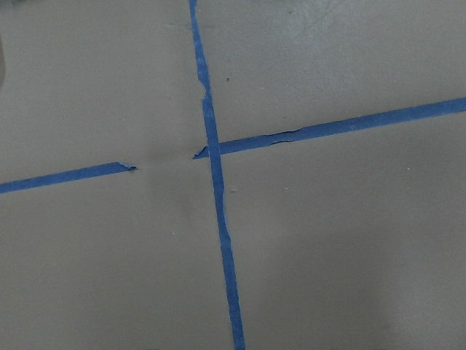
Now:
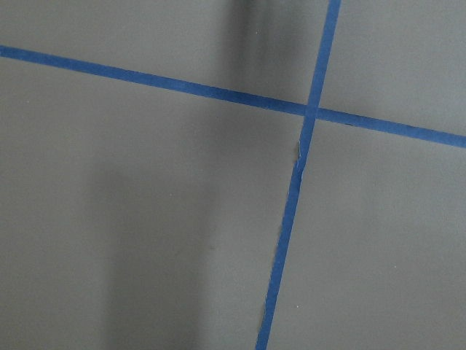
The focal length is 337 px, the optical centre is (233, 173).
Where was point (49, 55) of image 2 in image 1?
[409, 109]
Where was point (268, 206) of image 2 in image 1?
out of view
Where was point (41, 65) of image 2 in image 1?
[404, 124]
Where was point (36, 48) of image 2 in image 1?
[391, 107]
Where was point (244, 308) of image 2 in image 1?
out of view
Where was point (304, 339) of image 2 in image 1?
out of view
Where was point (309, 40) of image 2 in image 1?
out of view
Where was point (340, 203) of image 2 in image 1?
out of view
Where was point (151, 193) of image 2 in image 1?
out of view
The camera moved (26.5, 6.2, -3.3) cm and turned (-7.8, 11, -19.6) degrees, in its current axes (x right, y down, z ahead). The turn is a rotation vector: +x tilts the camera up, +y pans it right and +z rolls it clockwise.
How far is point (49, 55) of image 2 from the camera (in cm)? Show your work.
Same point in image 1: (409, 109)
Lens distortion: small
Corrected for the turn = (409, 109) rotated by (7.8, -11, 19.6) degrees = (355, 118)
Parallax in x = 355 - 49 = 306 px
Pixels from centre = 355 - 233 = 122 px
Depth = (focal length * move right - pixels from centre * move ahead) / parallax = (337 * 26.5 - 122 * (-3.3)) / 306 = (8930.5 - (-402.6)) / 306 = 9333.1 / 306 = 30.5 cm
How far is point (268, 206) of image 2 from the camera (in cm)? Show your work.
Same point in image 1: out of view, so can't triangulate
Estimated depth ~ 30.8 cm
